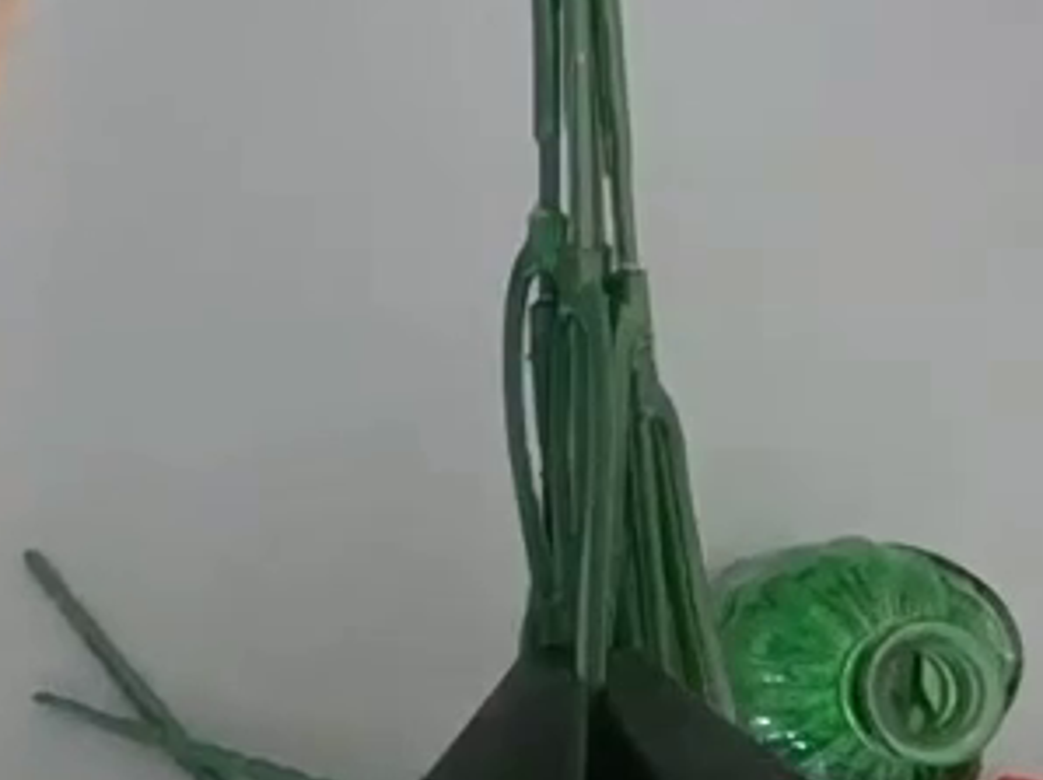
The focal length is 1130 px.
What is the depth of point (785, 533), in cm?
28.0
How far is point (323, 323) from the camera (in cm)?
28.1
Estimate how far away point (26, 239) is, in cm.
28.1
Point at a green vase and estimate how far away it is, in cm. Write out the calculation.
Location: (869, 631)
Endpoints: (726, 573), (989, 740)
Span in the image = √((989 − 726)² + (740 − 573)²) = 312 px
Real span ≈ 6.5 cm
Depth = focal length × real span ÷ span in the image = 1130 × 6.5 ÷ 312 = 23.5 cm
